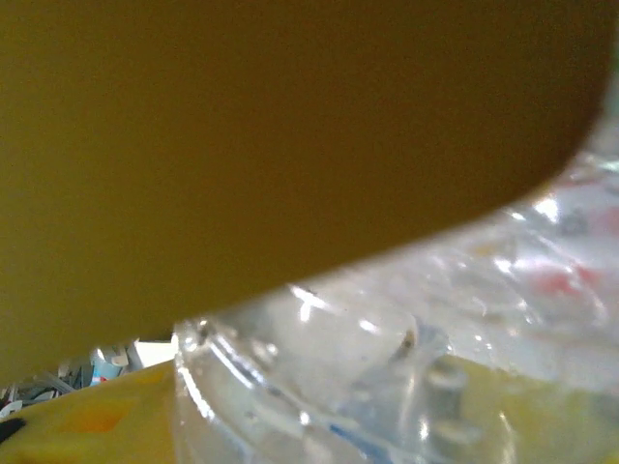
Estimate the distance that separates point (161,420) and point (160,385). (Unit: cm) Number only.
0.7
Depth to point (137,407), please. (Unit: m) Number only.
0.067
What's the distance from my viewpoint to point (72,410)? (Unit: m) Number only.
0.069
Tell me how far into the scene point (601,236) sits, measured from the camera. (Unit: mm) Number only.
173
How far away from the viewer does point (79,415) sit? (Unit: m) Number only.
0.069
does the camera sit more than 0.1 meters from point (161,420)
nope
